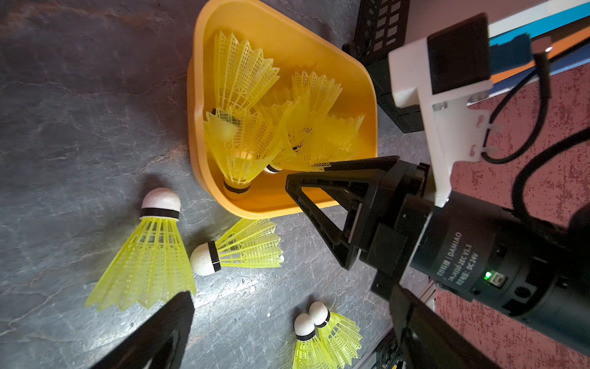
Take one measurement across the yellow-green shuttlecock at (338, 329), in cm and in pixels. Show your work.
True size ≈ 5.5 cm
Edge pixels: (321, 340), (353, 321)
Size in the image = sqrt((353 - 321)^2 + (340 - 321)^2) = 37 px
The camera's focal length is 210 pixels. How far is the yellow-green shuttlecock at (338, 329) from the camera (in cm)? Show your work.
Depth = focal length * true size / size in the image = 210 * 5.5 / 37 = 31.2 cm
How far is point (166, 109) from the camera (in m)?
0.180
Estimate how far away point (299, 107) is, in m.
0.205
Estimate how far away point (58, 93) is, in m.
0.139
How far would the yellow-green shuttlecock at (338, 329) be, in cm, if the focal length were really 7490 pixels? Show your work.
Depth = focal length * true size / size in the image = 7490 * 5.5 / 37 = 1113.4 cm
